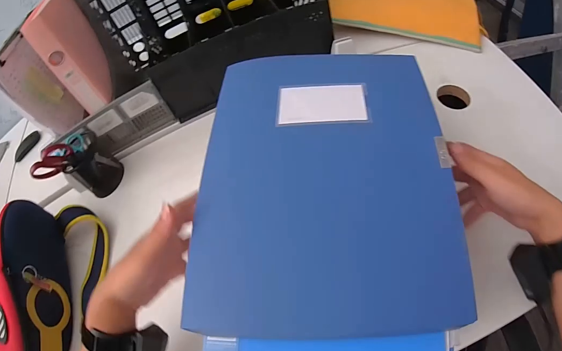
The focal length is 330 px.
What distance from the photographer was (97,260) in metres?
0.467

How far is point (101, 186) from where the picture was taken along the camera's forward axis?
53.2 cm

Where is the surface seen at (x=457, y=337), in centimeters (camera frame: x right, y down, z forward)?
(16.6, 14.8, 25.1)

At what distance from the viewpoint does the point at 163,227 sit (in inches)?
10.64

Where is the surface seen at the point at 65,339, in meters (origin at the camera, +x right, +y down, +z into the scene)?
(-0.349, 0.238, 0.393)

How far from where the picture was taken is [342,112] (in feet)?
1.052

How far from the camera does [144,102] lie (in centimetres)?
52.0

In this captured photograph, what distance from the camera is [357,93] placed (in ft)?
1.101

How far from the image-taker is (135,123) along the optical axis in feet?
1.845

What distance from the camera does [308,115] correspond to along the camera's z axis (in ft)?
1.059

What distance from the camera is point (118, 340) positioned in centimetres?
28.3
